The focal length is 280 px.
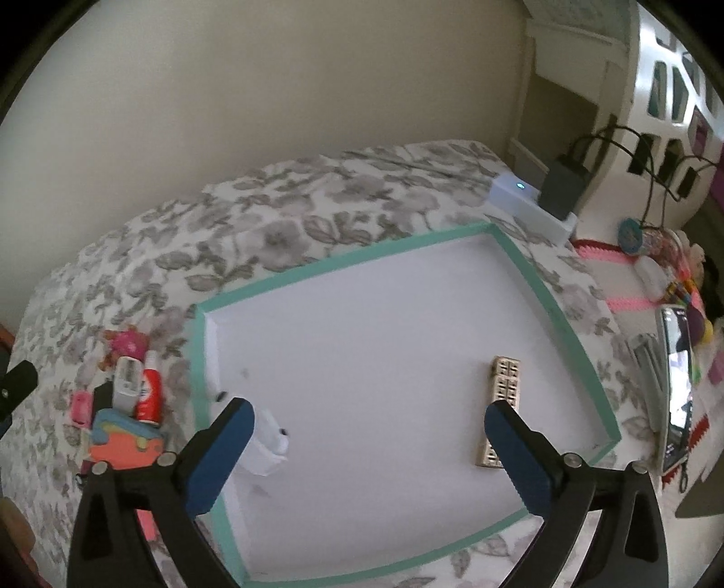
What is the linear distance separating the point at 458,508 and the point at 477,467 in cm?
3.1

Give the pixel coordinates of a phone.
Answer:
[677, 385]

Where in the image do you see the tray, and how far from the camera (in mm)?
(377, 392), 194 mm

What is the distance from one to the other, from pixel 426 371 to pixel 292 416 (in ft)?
0.34

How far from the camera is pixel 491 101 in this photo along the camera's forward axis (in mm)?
353

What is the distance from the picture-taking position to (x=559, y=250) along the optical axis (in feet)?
0.85

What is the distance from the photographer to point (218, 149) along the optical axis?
1.184 ft

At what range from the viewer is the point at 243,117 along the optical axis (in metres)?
0.33

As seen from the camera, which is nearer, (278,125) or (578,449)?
(578,449)

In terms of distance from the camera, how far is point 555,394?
0.588 feet

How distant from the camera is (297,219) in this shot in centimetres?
28.4

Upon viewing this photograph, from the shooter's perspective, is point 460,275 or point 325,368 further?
point 460,275

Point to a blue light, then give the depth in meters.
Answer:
(520, 185), 0.272 meters

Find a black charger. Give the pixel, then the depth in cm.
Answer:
(566, 186), 21.0 cm

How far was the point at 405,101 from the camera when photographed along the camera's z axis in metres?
0.36

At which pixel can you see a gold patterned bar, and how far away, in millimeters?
(506,383), 173 millimeters

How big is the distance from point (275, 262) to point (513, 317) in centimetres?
23.1

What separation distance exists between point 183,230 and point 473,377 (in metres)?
0.40

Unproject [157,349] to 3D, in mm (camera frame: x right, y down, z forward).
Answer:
(-216, 31, 226)

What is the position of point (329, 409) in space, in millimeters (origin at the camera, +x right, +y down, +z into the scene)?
(-27, 64, 190)

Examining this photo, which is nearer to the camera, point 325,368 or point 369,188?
point 325,368

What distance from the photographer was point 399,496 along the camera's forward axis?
156 millimetres
